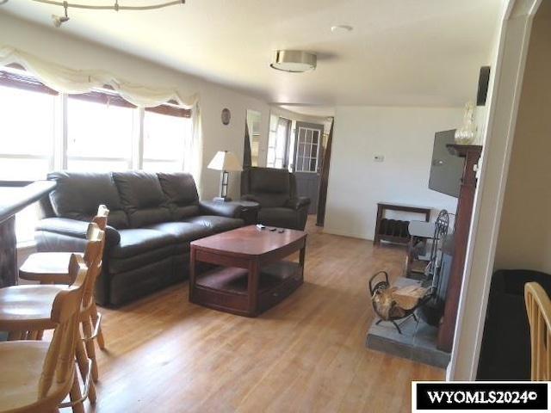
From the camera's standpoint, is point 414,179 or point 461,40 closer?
point 461,40

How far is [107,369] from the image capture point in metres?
2.10

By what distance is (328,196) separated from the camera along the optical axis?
6574 mm

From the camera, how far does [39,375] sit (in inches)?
41.6

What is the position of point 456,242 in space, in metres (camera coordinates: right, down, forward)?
(1.11, 0.22, 2.31)

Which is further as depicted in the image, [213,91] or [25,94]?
[213,91]

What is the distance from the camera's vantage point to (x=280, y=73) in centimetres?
427

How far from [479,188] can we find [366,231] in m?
4.52

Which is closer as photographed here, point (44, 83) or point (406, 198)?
point (44, 83)

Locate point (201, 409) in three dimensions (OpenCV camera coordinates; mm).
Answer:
(-357, 977, 1810)

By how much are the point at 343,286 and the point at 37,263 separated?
108 inches

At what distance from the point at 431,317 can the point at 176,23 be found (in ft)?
9.33

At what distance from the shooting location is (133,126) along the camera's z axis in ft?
14.6

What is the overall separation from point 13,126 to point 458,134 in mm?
3546

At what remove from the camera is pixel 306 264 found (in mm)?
4535

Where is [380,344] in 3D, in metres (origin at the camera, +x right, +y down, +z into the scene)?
(0.71, 0.94, 2.55)

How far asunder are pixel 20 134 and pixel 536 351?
3.87 m

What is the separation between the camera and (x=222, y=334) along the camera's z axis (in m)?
2.62

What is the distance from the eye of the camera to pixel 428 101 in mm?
5258

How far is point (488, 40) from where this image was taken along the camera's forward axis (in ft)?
8.87

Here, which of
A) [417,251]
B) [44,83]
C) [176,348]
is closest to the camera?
[176,348]

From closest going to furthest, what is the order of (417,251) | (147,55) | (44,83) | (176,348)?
(176,348)
(44,83)
(147,55)
(417,251)

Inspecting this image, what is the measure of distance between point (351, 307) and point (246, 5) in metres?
2.49
